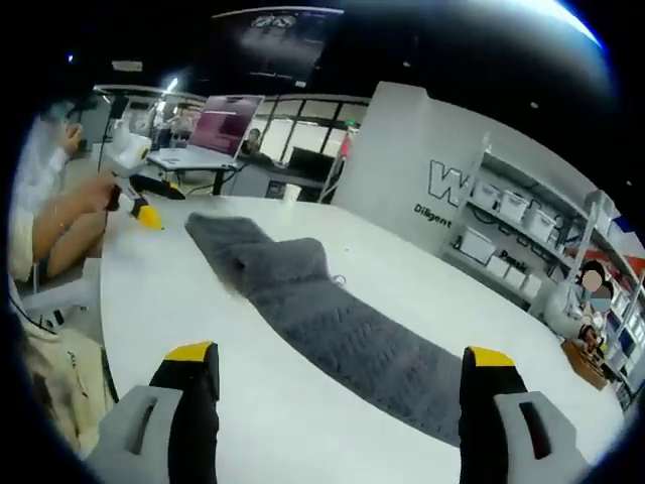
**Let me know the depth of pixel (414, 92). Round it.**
About 86 in

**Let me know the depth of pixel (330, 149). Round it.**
About 144 in

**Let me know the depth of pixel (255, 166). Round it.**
About 86 in

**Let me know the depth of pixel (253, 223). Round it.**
About 20 in

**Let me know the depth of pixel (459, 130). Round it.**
About 82 in

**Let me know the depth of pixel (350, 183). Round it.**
About 116 in

